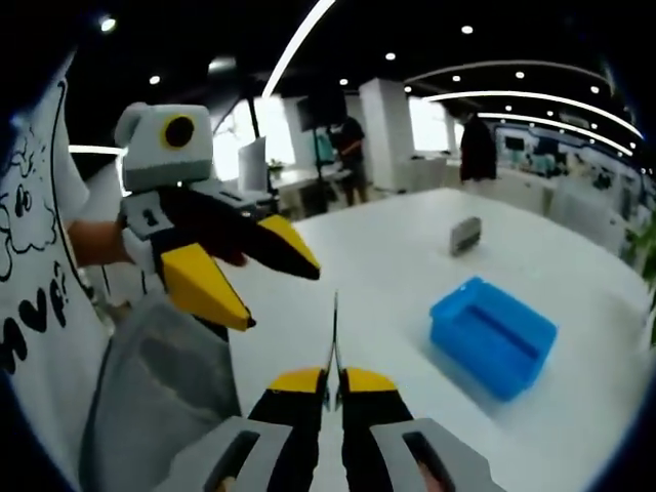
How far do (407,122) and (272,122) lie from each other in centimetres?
271.1

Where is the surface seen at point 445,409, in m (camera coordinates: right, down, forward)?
(0.130, 0.169, 0.179)

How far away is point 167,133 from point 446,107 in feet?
21.354

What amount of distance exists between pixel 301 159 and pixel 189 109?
4592 millimetres

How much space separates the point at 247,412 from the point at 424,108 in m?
5.880

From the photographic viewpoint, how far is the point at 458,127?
433.2 centimetres

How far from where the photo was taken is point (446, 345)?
0.244 meters

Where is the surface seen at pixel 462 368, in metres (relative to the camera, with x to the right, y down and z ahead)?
(0.171, 0.140, 0.219)

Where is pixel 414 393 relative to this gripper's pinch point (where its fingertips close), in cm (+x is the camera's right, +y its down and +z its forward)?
(9.5, 9.5, 8.5)

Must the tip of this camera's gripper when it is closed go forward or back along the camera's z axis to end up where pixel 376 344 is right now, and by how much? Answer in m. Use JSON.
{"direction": "forward", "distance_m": 0.162}

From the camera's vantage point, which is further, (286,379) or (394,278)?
(394,278)

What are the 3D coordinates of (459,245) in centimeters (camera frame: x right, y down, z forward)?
(29.5, -3.5, 43.6)

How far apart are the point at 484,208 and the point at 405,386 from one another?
823 mm

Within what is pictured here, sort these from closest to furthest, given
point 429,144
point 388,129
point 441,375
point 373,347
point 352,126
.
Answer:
point 441,375
point 373,347
point 352,126
point 388,129
point 429,144

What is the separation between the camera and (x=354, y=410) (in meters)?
0.064

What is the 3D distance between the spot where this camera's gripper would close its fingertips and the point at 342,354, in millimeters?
172

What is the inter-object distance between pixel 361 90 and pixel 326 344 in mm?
4690

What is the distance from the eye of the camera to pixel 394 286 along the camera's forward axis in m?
0.398

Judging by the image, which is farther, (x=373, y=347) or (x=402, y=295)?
(x=402, y=295)

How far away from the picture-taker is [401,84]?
302.7 cm

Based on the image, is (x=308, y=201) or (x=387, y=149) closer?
(x=308, y=201)

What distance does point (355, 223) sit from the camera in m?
0.719

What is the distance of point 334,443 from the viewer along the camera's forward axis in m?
0.171

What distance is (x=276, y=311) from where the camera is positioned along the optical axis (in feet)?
1.259

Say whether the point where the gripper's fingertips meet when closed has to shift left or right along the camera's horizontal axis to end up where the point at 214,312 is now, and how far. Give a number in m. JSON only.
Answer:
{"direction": "left", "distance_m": 0.053}

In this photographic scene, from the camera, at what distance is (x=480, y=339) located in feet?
0.805

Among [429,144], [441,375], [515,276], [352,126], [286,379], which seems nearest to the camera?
[286,379]
